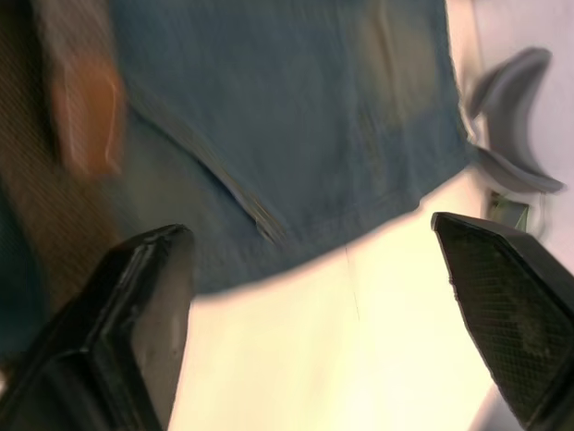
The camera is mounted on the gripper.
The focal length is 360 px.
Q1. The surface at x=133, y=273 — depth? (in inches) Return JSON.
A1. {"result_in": 2.6}

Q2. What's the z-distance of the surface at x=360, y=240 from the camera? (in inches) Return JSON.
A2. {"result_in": 11.6}

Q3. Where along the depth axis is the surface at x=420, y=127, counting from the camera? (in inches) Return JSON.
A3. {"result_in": 14.1}

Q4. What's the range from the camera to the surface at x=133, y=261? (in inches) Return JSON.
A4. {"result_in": 2.7}

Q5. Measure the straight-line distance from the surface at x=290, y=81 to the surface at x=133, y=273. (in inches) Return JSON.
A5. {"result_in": 7.1}

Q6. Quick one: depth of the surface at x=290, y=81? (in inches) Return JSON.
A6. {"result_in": 8.6}

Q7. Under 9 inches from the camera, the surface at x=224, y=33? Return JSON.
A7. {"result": true}

